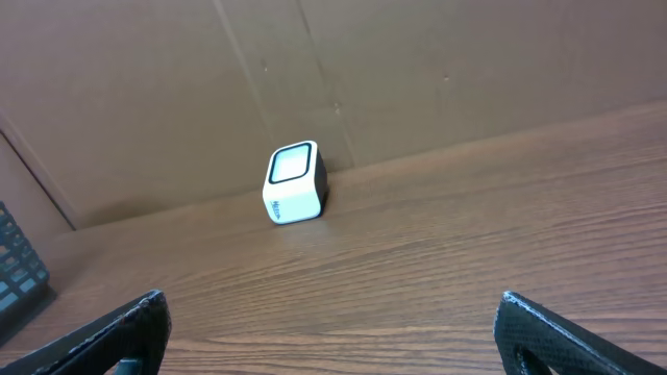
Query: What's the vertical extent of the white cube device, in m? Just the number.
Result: 0.087
